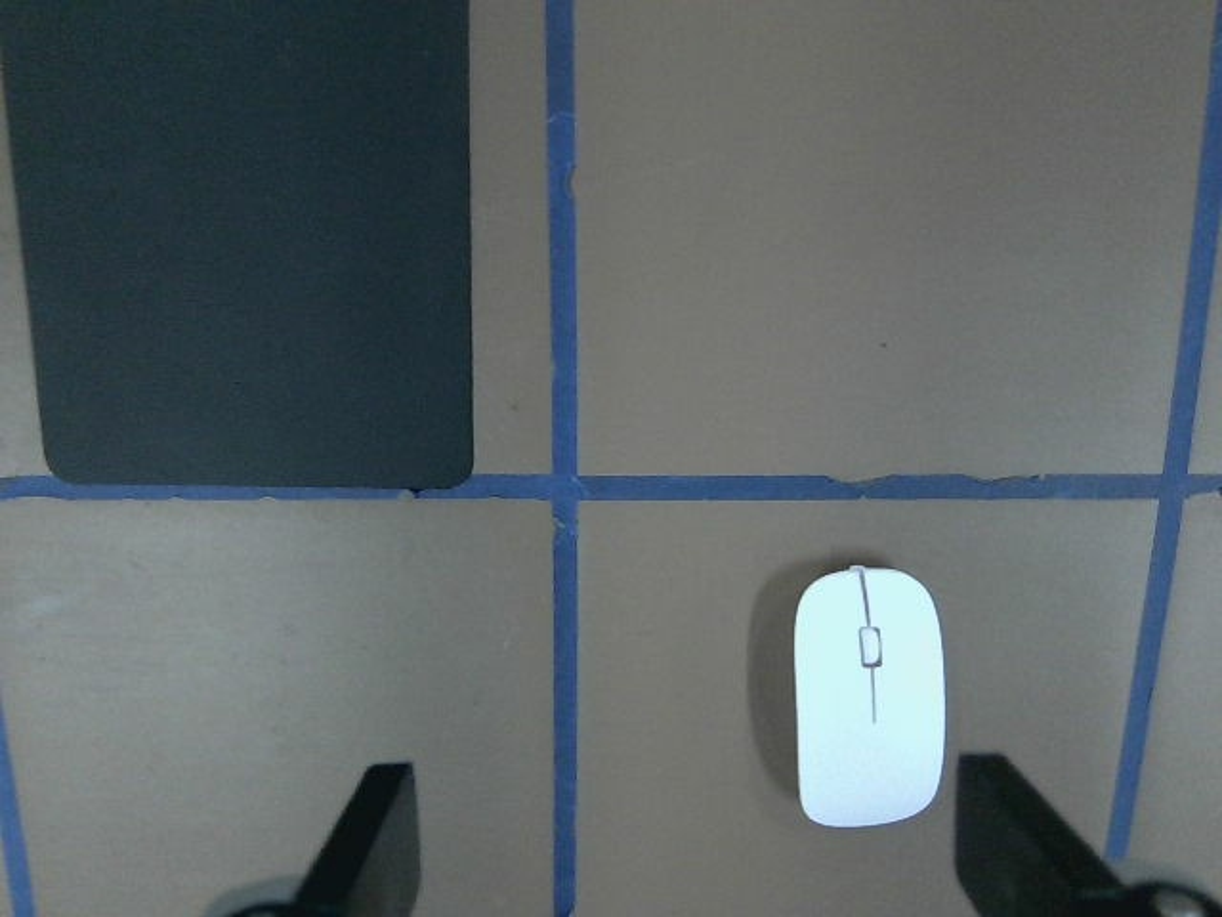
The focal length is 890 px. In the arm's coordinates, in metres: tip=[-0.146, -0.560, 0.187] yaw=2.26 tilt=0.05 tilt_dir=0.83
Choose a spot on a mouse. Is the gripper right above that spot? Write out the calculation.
Mouse: at (867, 631)
Going straight down, the gripper lands at: (642, 524)
Offset right in the picture ≈ 0.085 m
Offset up in the picture ≈ -0.040 m
Picture right, in the arm's axes = (cos(yaw), sin(yaw)) = (cos(2.26), sin(2.26)) = (-0.636, 0.772)
Picture up, in the arm's axes = (-sin(yaw), cos(yaw)) = (-0.772, -0.636)
Move = offset right × picture right + offset up × picture up = 0.085 × (-0.636, 0.772) + (-0.040) × (-0.772, -0.636) = (-0.023, 0.091) m
Target = tip + move = (-0.146, -0.560) + (-0.023, 0.091) = (-0.169, -0.469) m
Distance to move = √((-0.023)² + 0.091²) = 0.094 m
Lined up (within 0.02 m)? 0.094 ≥ 0.02, so no
